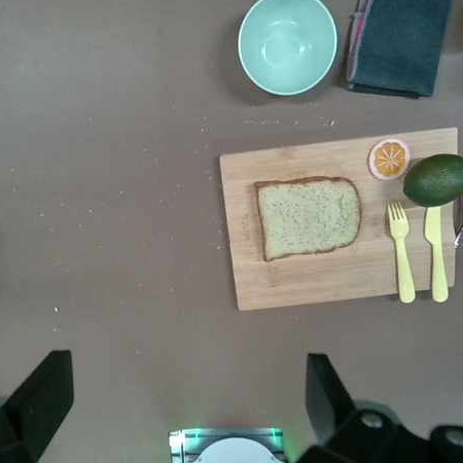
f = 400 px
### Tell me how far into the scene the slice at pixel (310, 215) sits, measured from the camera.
55.4cm.

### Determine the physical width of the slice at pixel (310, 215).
13.8cm.

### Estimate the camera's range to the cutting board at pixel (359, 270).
59.1cm.

